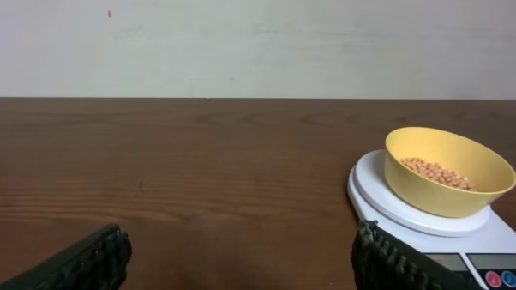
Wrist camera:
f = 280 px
How far in front of the end effector tip, along its axis, is the scale at (396, 208) (mm)? Just the number.

163

is the scale at (396, 208) left of the jaws
True or false?

False.

